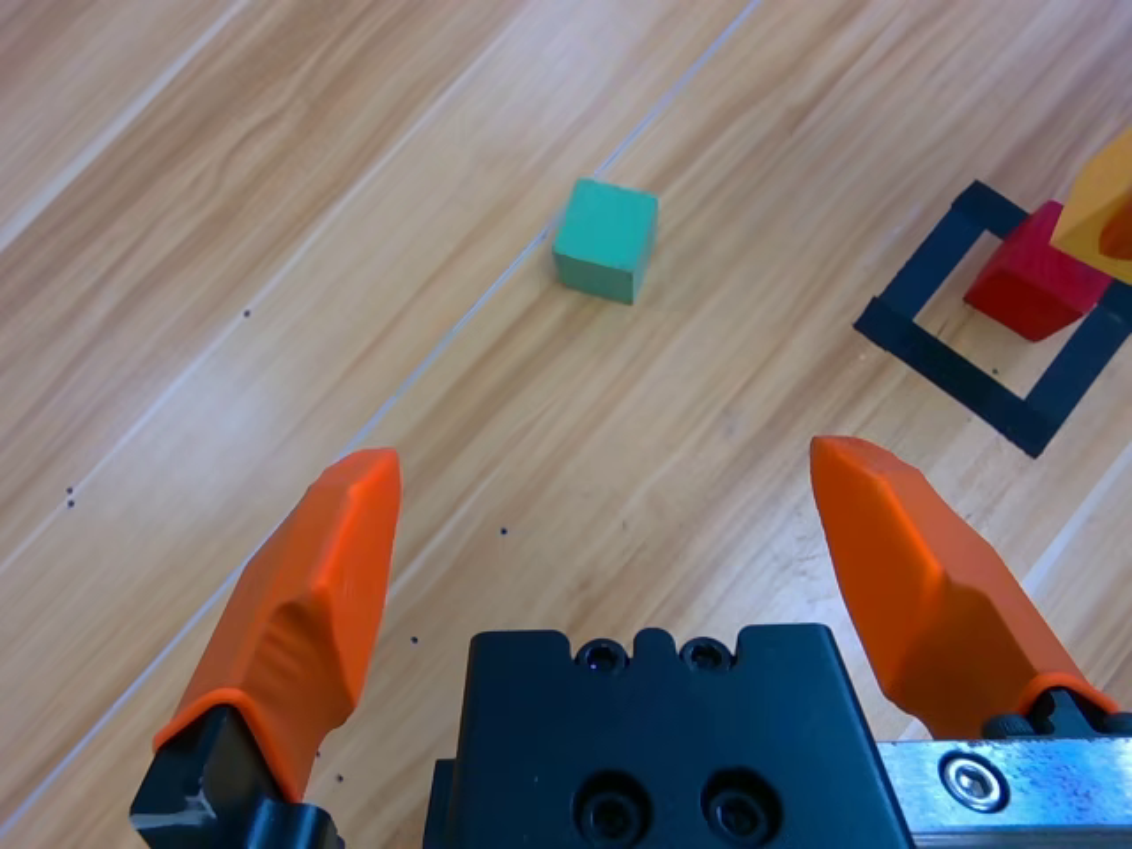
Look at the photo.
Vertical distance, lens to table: 34cm
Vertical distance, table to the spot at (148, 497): 0cm
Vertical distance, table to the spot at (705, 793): 27cm
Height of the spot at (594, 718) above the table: 26cm
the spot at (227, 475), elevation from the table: 0cm
